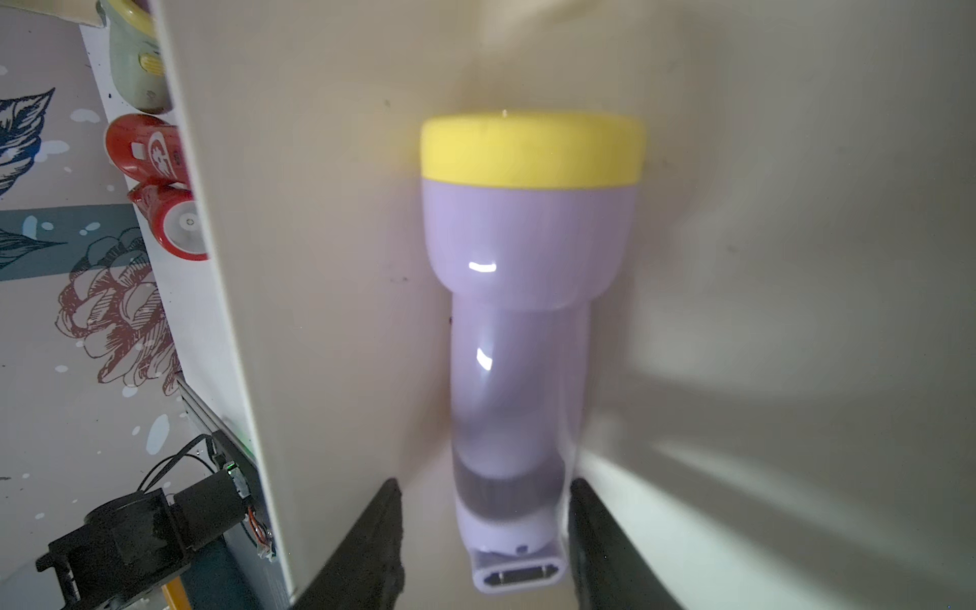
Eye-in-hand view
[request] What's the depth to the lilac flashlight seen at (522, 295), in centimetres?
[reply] about 6.8 centimeters
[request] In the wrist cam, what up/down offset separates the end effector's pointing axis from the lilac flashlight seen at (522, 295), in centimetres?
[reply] up 5.9 centimeters
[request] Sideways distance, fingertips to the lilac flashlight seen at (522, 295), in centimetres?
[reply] right 0.7 centimeters
